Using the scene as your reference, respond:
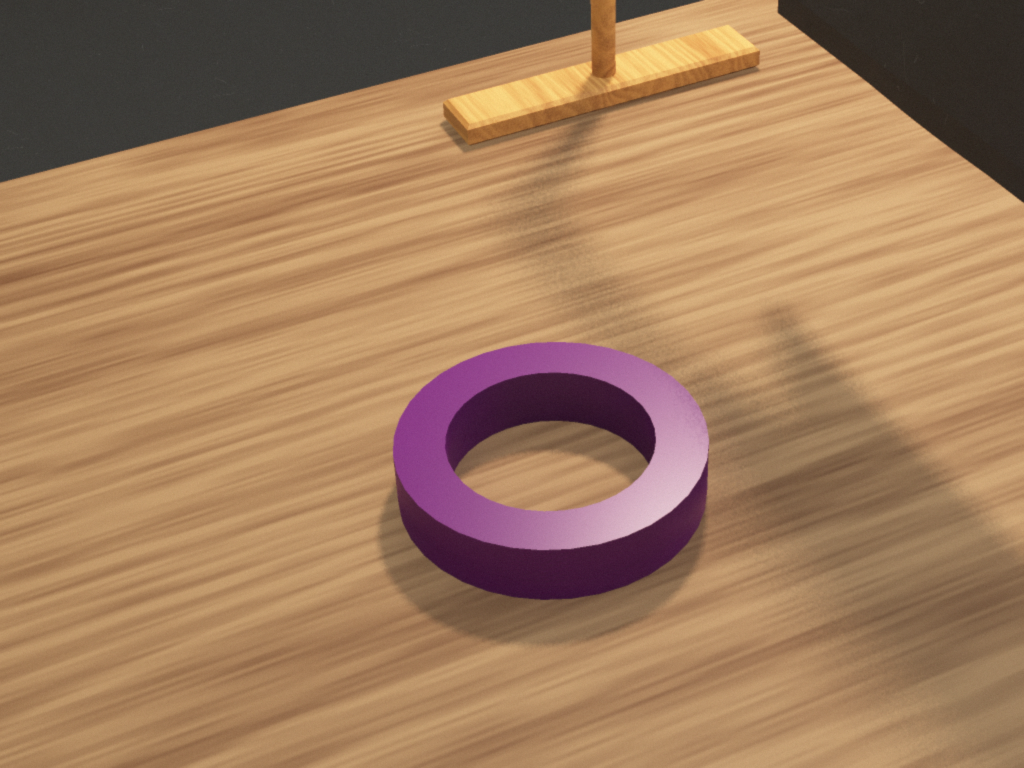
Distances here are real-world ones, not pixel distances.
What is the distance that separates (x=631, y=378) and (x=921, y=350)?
5.01 inches

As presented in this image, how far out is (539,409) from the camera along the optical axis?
665mm

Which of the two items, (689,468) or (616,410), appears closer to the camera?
(689,468)

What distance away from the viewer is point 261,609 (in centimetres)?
59.8

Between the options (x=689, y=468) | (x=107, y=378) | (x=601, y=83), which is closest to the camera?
(x=689, y=468)

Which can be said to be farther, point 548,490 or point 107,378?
point 107,378

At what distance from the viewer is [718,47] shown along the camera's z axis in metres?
0.868

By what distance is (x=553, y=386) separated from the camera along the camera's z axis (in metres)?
0.658

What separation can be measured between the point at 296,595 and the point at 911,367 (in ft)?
0.851

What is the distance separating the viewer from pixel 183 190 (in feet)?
2.652

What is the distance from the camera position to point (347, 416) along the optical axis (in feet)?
2.218

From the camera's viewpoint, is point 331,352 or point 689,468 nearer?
point 689,468

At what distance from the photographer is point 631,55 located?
866 mm

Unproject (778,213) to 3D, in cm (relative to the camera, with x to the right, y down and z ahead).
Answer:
(11.9, -7.6, 77.2)

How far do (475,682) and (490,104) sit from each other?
1.159ft

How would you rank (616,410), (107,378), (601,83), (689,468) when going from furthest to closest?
(601,83) → (107,378) → (616,410) → (689,468)

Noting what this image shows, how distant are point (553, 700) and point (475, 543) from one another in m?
0.061

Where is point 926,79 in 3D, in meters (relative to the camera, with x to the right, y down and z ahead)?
(0.139, -0.102, 0.582)

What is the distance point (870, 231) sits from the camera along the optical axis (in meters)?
0.759

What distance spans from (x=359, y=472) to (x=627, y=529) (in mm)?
117

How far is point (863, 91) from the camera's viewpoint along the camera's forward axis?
852 mm

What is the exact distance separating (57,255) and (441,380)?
21.9cm

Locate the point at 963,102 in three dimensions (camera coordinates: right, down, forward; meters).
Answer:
(0.148, -0.092, 0.567)
